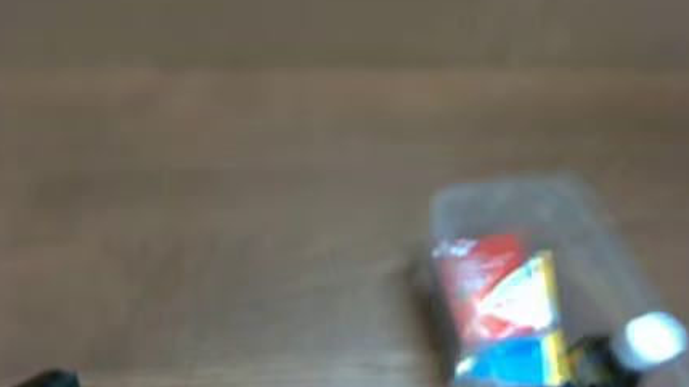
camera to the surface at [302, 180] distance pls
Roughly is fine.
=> Roughly 53 centimetres.
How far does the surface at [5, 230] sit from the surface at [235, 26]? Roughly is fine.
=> Roughly 32 centimetres.
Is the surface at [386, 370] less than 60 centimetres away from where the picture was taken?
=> Yep.
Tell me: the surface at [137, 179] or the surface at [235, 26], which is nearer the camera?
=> The surface at [137, 179].
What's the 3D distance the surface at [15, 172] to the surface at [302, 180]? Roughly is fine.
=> Roughly 28 centimetres.
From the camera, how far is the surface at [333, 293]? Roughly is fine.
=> Roughly 46 centimetres.
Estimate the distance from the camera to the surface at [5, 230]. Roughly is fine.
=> Roughly 45 centimetres.
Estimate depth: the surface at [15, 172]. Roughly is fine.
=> Roughly 49 centimetres.
